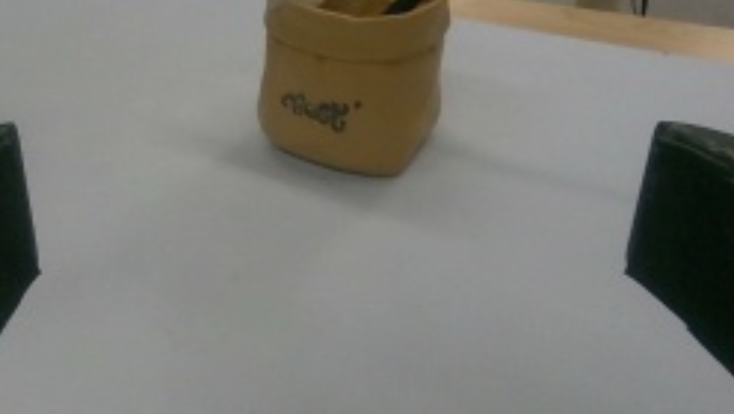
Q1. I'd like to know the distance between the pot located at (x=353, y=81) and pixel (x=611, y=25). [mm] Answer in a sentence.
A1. Going straight from the pot located at (x=353, y=81) to pixel (x=611, y=25) covers 279mm.

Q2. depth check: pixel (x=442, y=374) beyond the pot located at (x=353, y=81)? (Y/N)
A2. N

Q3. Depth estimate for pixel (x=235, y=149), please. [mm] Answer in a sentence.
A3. The camera is separated from pixel (x=235, y=149) by 309mm.

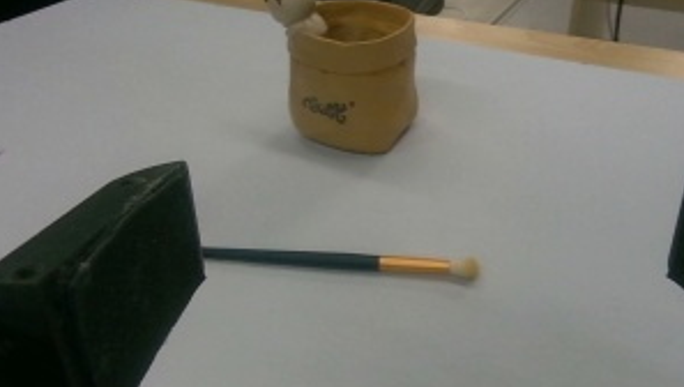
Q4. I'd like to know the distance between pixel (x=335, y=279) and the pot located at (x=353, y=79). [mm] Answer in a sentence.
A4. Going straight from pixel (x=335, y=279) to the pot located at (x=353, y=79) covers 117mm.

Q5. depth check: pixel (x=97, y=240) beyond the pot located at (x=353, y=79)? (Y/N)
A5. N

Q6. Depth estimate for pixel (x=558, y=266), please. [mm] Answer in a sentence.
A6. The camera is separated from pixel (x=558, y=266) by 231mm.

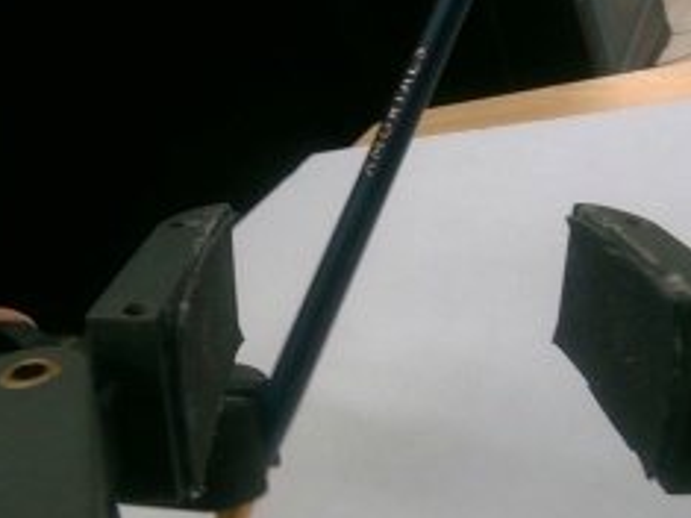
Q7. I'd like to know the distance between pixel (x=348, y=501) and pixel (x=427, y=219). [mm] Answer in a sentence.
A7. Going straight from pixel (x=348, y=501) to pixel (x=427, y=219) covers 212mm.

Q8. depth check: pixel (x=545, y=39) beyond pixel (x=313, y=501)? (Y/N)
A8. Y

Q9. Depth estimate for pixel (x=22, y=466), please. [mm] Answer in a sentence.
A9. The camera is separated from pixel (x=22, y=466) by 60mm.

